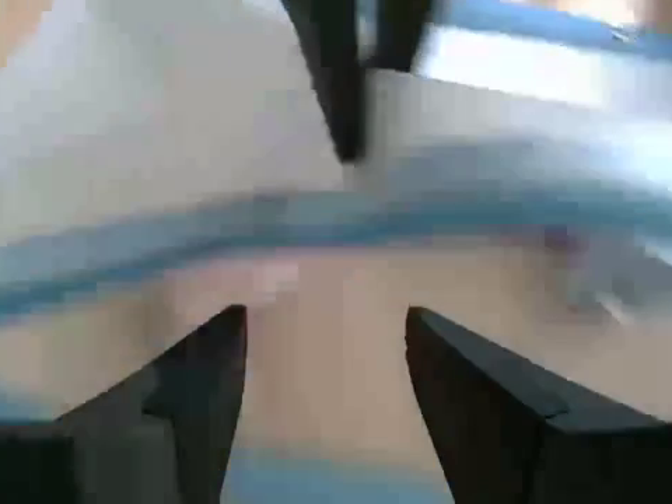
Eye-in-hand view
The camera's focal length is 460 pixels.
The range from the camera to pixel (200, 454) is 66 millimeters.
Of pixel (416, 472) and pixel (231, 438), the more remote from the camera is pixel (416, 472).
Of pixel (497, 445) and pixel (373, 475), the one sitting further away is pixel (373, 475).
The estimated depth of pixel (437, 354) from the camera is 90 millimeters.
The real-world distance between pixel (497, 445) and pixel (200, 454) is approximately 45 millimeters.
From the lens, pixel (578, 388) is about 70 millimeters away.
